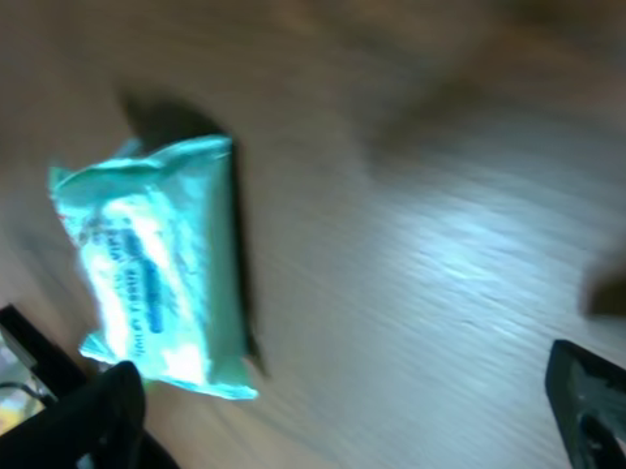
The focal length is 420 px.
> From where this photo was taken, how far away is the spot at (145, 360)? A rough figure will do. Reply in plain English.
Approximately 178 mm.
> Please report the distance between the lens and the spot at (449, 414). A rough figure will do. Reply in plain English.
Around 142 mm.
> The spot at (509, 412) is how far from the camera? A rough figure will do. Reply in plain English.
Around 126 mm.
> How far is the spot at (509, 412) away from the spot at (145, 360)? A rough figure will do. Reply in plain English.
139 mm
